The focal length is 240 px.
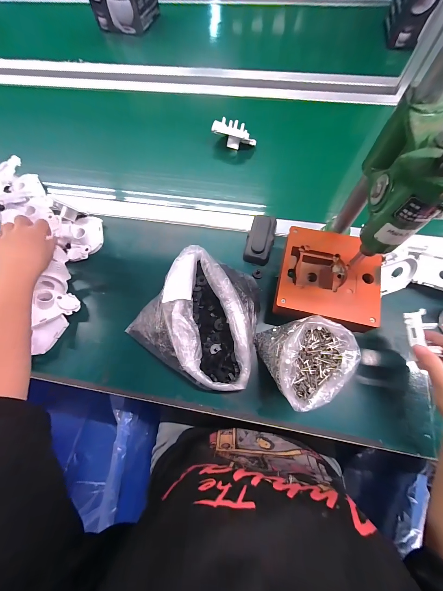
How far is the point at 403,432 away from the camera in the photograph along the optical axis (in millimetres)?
365

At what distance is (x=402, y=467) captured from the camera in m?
0.481

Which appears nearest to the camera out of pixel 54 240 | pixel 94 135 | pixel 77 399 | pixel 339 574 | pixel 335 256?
pixel 339 574

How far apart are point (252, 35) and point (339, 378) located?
227.7 centimetres

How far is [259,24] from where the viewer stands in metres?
1.512

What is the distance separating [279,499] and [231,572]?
0.218 feet

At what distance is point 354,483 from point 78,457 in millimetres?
772

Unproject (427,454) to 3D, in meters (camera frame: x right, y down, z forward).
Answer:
(0.299, 0.230, 0.342)

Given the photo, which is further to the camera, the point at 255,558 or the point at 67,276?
the point at 67,276

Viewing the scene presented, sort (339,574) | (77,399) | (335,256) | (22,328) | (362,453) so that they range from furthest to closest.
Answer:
(77,399), (362,453), (335,256), (22,328), (339,574)

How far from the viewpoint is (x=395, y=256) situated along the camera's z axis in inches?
15.60

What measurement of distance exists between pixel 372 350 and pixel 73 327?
0.548 meters

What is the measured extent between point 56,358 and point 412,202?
543mm

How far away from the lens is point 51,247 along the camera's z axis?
1.319 feet

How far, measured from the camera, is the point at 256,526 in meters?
0.206

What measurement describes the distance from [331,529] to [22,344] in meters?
0.402

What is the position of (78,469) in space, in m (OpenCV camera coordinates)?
(-0.437, 0.531, 0.721)

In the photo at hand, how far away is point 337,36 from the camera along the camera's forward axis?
4.079 feet

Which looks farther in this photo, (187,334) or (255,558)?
(187,334)

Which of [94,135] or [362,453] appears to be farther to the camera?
[94,135]

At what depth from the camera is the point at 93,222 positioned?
19.97 inches

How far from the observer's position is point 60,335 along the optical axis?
1.412 feet

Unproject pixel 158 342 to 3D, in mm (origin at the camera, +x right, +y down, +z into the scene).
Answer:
(-105, 77, 390)
